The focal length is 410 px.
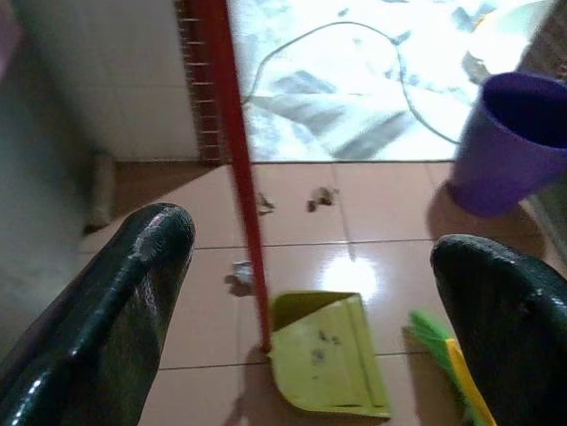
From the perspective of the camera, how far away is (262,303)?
0.592 m

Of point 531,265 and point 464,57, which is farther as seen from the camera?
point 464,57

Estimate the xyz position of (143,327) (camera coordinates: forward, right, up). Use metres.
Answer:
(0.072, -0.025, -0.020)

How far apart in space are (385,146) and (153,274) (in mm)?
1272

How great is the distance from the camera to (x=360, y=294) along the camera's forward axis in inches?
38.43

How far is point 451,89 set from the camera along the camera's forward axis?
1472mm

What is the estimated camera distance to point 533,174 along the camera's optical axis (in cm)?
92.5

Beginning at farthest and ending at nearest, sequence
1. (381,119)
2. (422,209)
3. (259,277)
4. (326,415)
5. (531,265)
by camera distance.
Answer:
(381,119) → (422,209) → (326,415) → (259,277) → (531,265)

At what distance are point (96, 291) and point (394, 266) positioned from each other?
1018 millimetres

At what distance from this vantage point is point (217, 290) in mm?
962

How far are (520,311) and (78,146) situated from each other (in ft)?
3.408

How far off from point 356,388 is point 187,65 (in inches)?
31.69

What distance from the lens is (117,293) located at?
0.210 feet

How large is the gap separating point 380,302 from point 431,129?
663mm

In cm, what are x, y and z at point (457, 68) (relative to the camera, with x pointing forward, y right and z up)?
(155.1, 66.3, 55.3)

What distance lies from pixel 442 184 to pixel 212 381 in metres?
0.837

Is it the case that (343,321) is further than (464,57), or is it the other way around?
(464,57)

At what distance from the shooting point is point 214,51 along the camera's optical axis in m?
0.263

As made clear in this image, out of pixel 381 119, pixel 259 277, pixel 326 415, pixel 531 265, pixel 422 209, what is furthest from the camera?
pixel 381 119

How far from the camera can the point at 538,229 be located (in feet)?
3.677

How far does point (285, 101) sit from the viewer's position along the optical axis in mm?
1390

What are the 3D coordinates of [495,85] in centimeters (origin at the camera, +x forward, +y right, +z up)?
(101.0, 52.9, 31.9)

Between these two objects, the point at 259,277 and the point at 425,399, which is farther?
the point at 425,399
